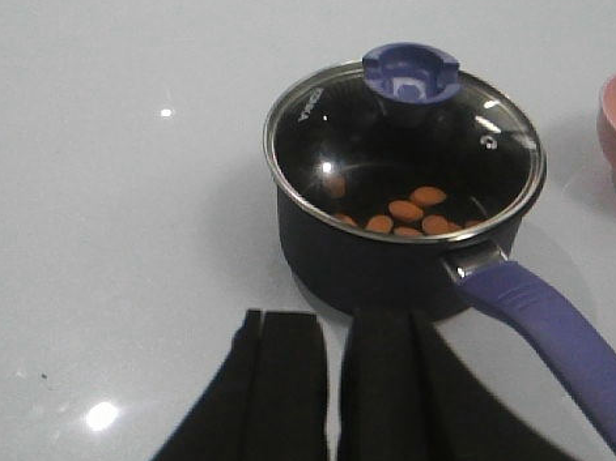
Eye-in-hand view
- more remote of the point at (529,128) and the point at (194,59): point at (194,59)
- foreground pick, the point at (181,59) vs the point at (301,307): point at (301,307)
- distance from the point at (181,59) to the point at (194,59) (cm): 1.3
- nearer item, the point at (97,90) vs the point at (84,214): point at (84,214)
